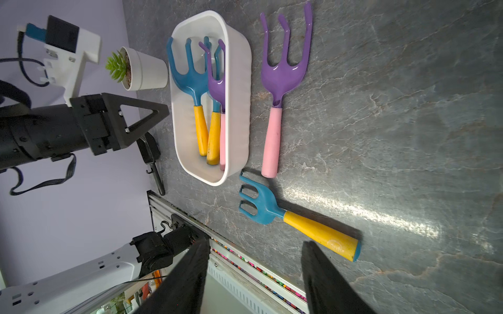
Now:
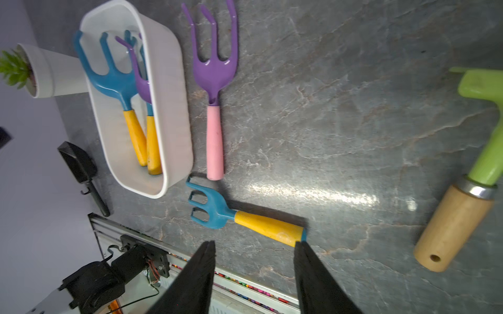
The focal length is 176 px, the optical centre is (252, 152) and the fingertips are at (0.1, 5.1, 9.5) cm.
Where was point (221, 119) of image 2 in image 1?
[282, 121]
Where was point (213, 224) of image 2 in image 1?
[260, 219]
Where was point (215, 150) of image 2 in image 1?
[273, 150]
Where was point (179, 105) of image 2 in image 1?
[244, 104]
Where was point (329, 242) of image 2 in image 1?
[387, 261]
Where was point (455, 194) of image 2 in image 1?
out of view
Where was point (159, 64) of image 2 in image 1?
[234, 67]
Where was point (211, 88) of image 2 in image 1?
[276, 91]
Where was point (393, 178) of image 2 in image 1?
[483, 205]
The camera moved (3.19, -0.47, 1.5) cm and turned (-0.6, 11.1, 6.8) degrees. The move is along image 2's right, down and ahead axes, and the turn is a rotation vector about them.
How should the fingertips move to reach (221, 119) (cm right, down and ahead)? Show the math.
Match in image 1: (282, 121)
Lens distortion: small
With the camera's turn undone = (282, 121) rotated by (0.6, -11.1, -6.8) degrees = (244, 118)
Parallax in x = 244 - 221 = 23 px
Pixels from centre = 244 - 252 = -8 px
Depth = (focal length * move right - pixels from centre * move ahead) / parallax = (176 * 3.19 - (-8) * 1.5) / 23 = (561.44 - (-12)) / 23 = 573.44 / 23 = 24.9 cm
Right of the camera ≈ -4.3 cm
Down from the camera ≈ -4.4 cm
From the fingertips = (right, down, depth) - fingertips = (-4.3, -4.4, 24.9) - (0.1, 5.1, 9.5) = (-4.4, -9.5, 15.4) cm
Between the fingers? no
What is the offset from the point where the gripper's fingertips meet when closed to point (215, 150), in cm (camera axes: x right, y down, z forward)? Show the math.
Match in image 1: (273, 150)
Lens distortion: small
With the camera's turn undone = (273, 150) rotated by (0.6, -11.1, -6.8) degrees = (238, 148)
Parallax in x = 238 - 215 = 23 px
Pixels from centre = 238 - 252 = -14 px
Depth = (focal length * move right - pixels from centre * move ahead) / parallax = (176 * 3.19 - (-14) * 1.5) / 23 = (561.44 - (-21)) / 23 = 582.44 / 23 = 25.3 cm
Right of the camera = (x - centre x) * depth / focal length = (215 - 252) * 25.3 / 176 = -5.3 cm
Down from the camera = (y - centre y) * depth / focal length = (150 - 152) * 25.3 / 176 = -0.3 cm
From the fingertips = (right, down, depth) - fingertips = (-5.3, -0.3, 25.3) - (0.1, 5.1, 9.5) = (-5.4, -5.4, 15.8) cm
Between the fingers? no
